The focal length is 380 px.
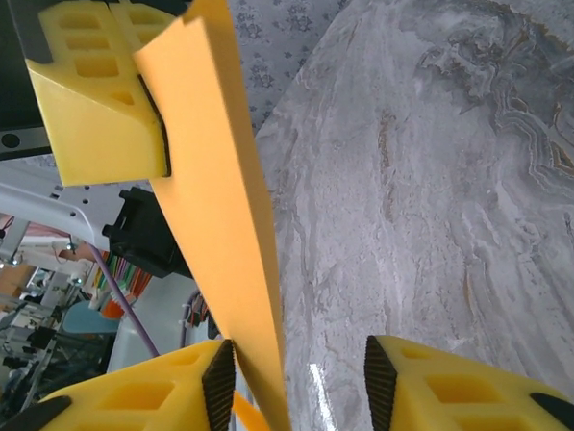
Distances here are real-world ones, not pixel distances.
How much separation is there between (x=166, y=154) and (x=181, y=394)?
0.056 m

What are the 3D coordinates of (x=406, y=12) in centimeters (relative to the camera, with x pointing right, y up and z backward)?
(12.5, 21.2, -38.6)

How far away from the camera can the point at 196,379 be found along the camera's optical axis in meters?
0.070

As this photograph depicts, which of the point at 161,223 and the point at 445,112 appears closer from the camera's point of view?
the point at 445,112

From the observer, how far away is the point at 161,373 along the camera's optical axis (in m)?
0.073

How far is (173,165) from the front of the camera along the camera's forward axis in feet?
0.311

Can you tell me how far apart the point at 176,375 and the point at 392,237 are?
21.5cm

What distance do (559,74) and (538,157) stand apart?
5.2cm

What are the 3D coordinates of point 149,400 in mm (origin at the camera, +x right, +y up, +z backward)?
(-27, -36, -73)

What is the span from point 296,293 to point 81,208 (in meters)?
0.249

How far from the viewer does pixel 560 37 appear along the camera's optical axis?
0.215 m

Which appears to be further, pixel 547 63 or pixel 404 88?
pixel 404 88

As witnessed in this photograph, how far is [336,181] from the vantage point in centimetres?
36.2

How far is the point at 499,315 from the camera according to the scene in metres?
0.179

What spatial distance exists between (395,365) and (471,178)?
0.187m

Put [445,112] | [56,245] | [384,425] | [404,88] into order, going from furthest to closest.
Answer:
[56,245]
[404,88]
[445,112]
[384,425]

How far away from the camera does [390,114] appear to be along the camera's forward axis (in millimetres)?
332

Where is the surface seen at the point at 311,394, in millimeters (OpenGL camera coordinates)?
(18, -128, -266)

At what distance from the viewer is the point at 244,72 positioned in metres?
0.669

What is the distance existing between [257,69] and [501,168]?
0.544m

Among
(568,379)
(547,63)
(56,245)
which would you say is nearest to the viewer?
(568,379)

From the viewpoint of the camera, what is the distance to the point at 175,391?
0.221ft

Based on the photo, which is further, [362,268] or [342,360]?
[362,268]
